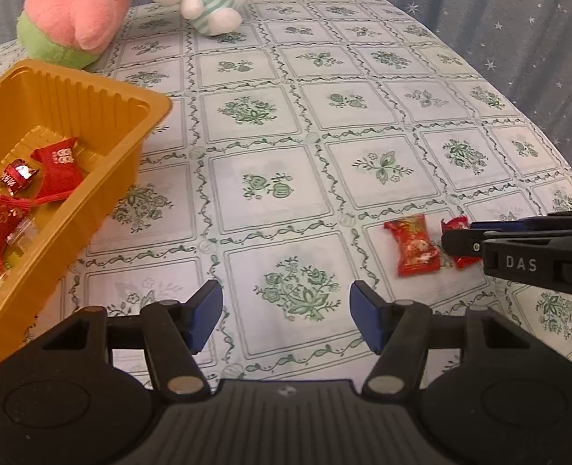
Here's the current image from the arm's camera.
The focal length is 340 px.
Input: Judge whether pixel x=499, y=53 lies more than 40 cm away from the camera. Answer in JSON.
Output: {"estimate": true}
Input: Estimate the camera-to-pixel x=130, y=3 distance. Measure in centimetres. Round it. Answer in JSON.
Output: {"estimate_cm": 33}
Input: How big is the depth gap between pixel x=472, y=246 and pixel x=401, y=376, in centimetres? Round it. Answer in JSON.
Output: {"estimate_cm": 13}
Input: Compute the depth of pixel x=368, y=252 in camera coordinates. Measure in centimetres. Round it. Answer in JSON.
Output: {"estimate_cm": 24}
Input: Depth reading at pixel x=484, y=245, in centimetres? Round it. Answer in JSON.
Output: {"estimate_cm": 17}
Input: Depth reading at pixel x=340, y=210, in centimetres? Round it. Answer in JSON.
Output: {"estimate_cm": 25}
